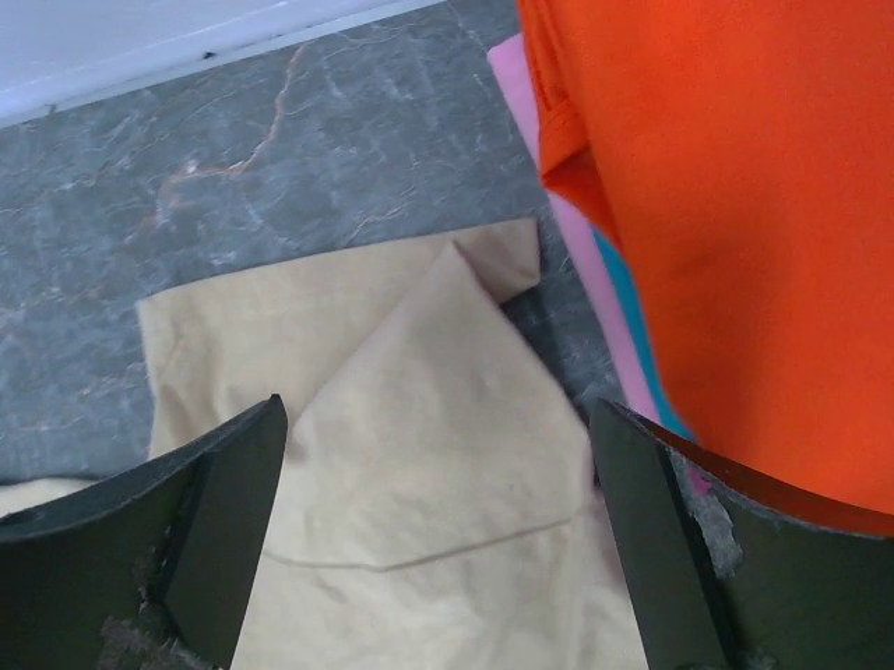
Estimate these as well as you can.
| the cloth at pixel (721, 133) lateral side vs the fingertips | Right. |
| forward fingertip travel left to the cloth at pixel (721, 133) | 3.7 cm. |
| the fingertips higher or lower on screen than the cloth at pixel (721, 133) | Lower. |
